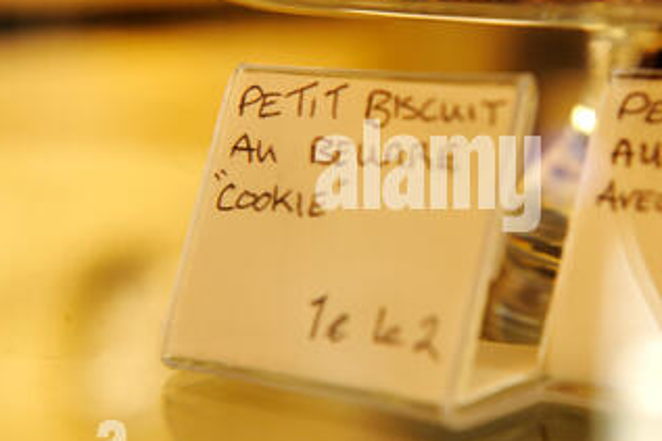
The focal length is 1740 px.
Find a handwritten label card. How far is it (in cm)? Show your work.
Position in the image: (341, 256)
Edges: (257, 373), (433, 80)
Apparent size = √((433 - 257)² + (373 - 80)²) = 342 px
Real size ≈ 7.2 cm
Depth = focal length × real size / apparent size = 1740 × 7.2 / 342 = 36.6 cm
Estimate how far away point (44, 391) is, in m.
0.388
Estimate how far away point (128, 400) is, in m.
0.380
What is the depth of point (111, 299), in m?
0.455
